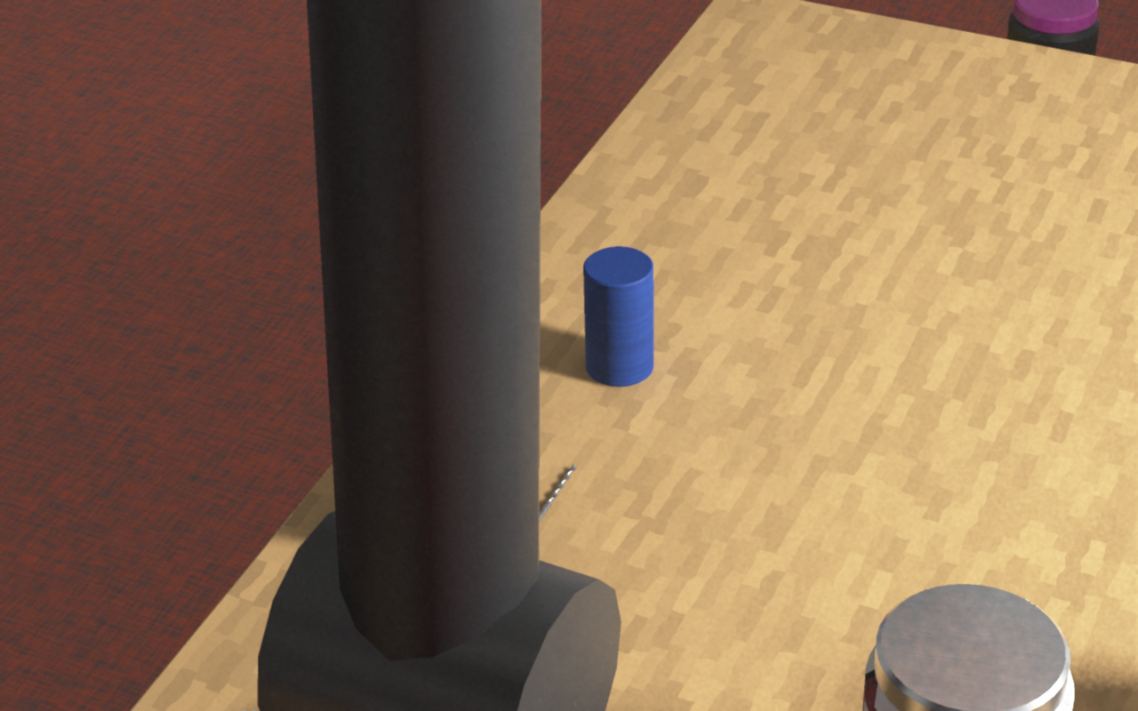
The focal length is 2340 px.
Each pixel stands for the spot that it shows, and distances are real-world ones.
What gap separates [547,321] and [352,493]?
1.433 feet

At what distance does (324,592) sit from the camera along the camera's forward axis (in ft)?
2.99

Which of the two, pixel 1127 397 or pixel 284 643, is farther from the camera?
pixel 1127 397

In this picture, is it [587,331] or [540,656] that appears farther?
[587,331]

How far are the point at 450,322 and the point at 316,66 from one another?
9.9cm

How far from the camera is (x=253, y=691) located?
41.96 inches

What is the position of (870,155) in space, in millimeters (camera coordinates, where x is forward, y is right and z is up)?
(1417, 183, 121)

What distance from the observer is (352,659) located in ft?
2.95

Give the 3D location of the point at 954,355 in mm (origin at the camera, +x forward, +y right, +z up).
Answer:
(1255, 207, 0)

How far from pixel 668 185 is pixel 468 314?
603mm

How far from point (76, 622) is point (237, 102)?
1.06 meters

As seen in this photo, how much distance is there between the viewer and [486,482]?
850mm

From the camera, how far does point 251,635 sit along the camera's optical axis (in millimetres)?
1095

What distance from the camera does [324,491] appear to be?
1.18 metres

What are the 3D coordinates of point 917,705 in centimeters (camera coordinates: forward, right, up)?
(91.5, 13.7, -13.7)

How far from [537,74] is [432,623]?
220 mm

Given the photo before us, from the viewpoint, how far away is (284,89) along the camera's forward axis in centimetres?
331.9

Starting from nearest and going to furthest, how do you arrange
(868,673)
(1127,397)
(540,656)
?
(540,656)
(868,673)
(1127,397)

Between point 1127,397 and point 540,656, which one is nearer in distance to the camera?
point 540,656

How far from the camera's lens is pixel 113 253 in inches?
118.00

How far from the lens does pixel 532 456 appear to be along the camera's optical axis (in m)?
0.87

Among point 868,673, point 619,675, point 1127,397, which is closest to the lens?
point 868,673

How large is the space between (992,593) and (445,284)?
0.971 ft
